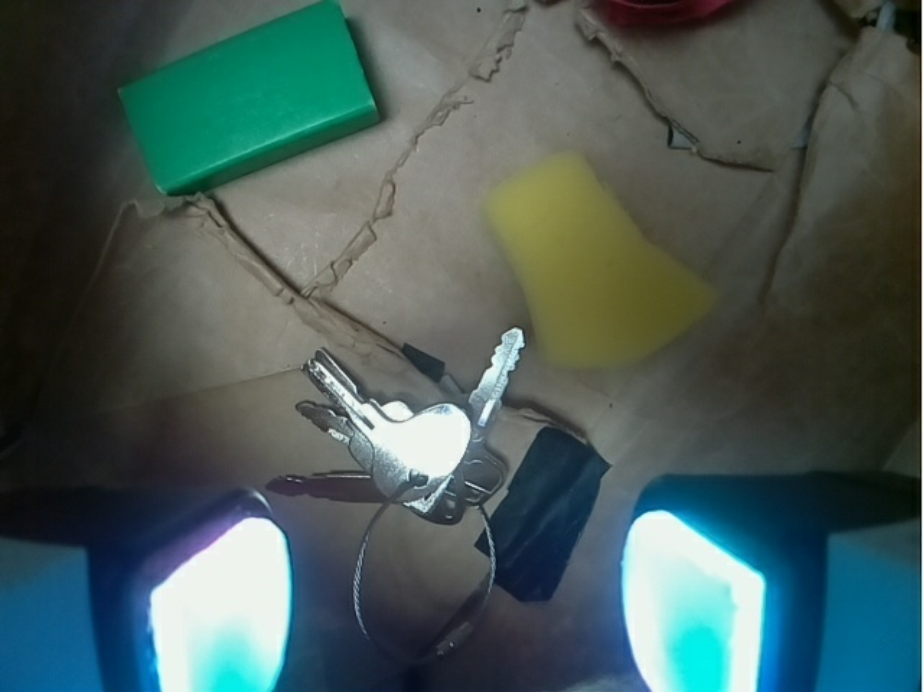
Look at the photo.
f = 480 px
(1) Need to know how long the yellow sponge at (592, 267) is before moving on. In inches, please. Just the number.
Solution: 2.2
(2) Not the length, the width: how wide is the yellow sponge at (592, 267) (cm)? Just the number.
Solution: 3.3
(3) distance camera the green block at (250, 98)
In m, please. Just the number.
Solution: 0.117
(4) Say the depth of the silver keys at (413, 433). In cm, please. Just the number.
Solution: 13.4
